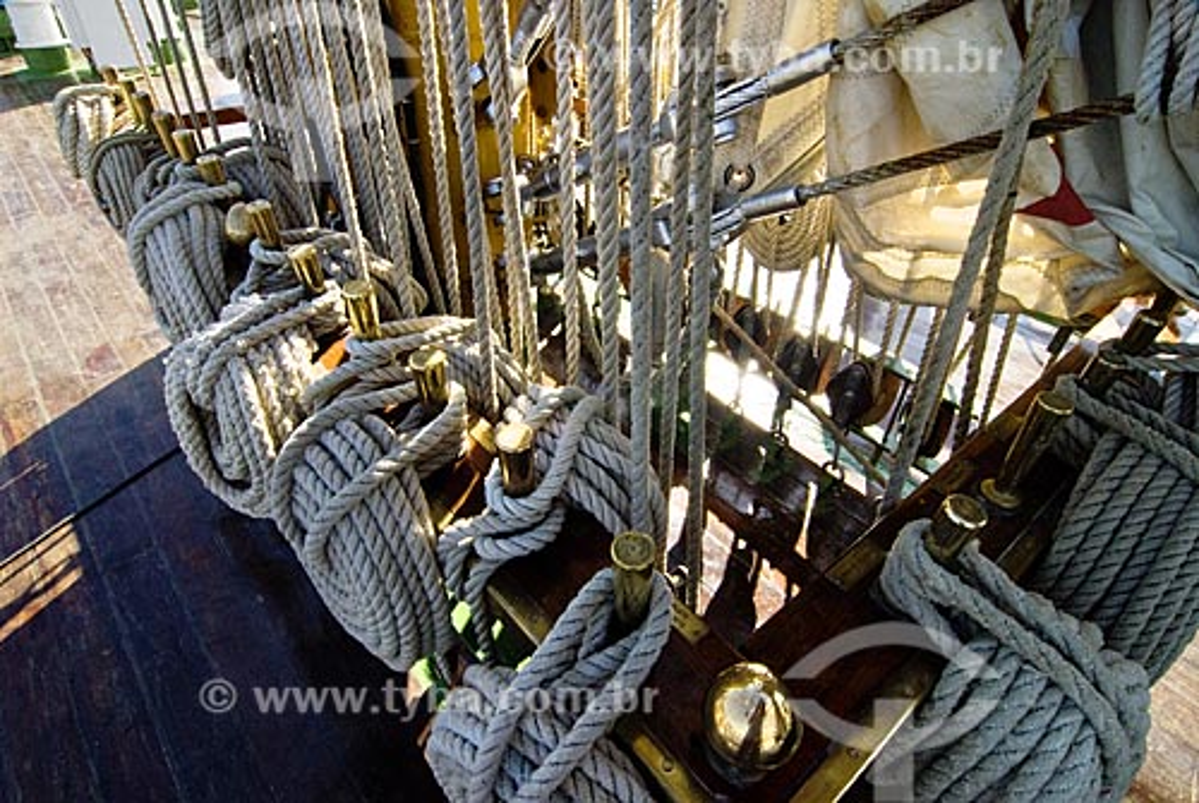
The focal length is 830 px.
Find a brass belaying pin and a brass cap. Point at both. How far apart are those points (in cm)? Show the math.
Brass belaying pin: at (1027, 449), depth ≈ 95.2 cm
Brass cap: at (749, 722), depth ≈ 68.8 cm
Difference in the image plane ≈ 42.2 cm
Depth difference = 95.2 - 68.8 = 26.4 cm
Distance = √(difference in the image plane² + depth difference²) = √(42.2² + 26.4²) = 49.8 cm
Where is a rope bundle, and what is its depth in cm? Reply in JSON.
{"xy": [377, 487], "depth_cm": 94.1}
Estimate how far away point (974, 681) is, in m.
0.78
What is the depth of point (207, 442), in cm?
119.2
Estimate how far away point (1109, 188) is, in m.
1.04
